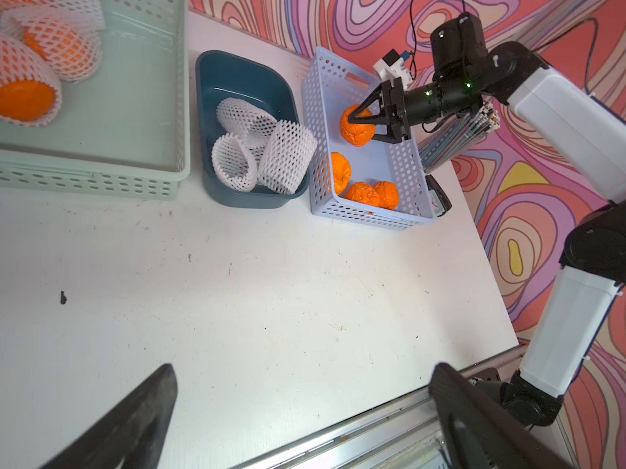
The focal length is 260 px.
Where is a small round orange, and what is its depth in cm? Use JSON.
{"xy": [360, 192], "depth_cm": 48.1}
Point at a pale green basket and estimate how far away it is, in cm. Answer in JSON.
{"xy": [112, 147], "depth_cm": 35.1}
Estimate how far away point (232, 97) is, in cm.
47.6
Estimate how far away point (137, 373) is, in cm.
28.6
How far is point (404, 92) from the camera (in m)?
0.464
